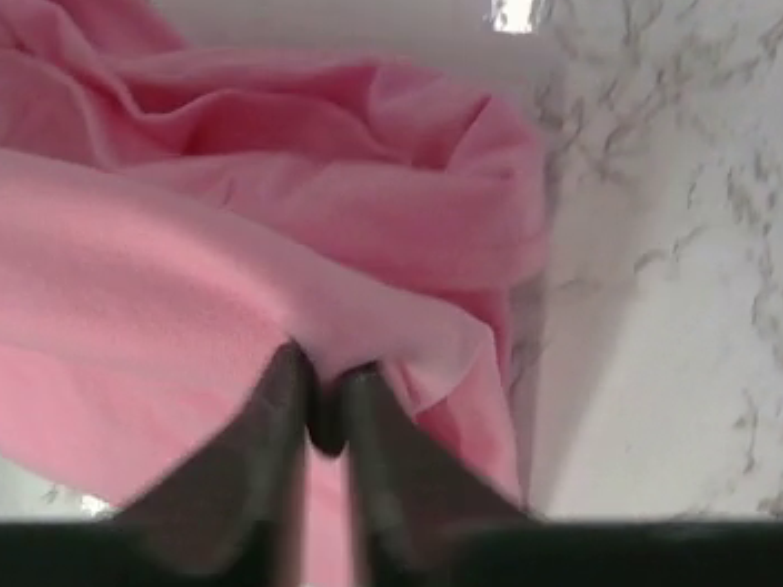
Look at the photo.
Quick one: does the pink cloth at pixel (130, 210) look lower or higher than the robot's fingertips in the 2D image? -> higher
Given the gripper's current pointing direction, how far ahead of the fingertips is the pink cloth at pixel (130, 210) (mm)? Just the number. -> 40
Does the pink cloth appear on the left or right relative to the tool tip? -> left
